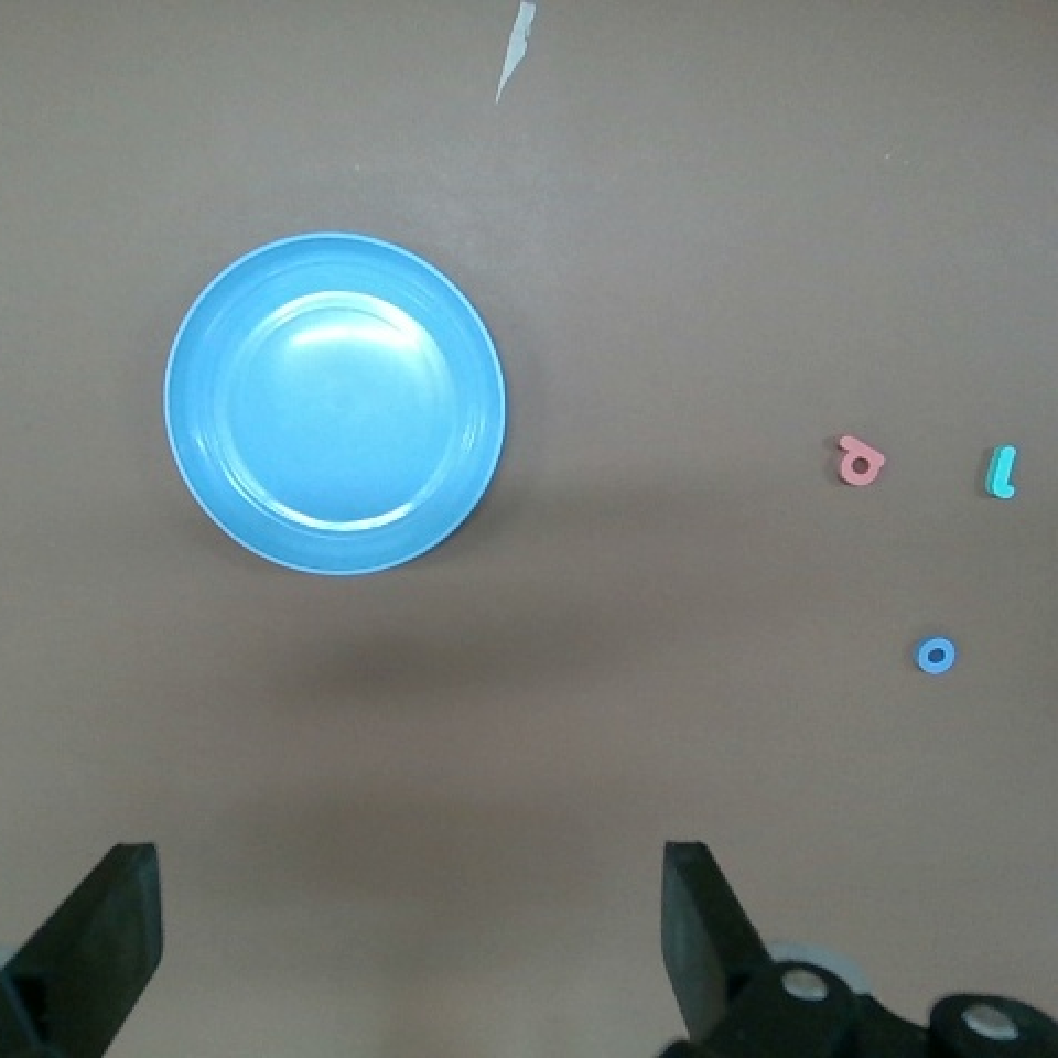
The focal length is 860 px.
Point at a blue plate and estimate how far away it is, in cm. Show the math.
Position in the image: (336, 384)
Endpoints: (335, 234), (335, 574)
Apparent span = 574 - 234 = 340 px
Real span: about 19.8 cm
Depth = focal length * real span / apparent span = 860 * 19.8 / 340 = 50.1 cm
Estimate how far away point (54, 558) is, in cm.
53.6
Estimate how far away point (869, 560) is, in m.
0.549
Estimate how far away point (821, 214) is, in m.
0.503
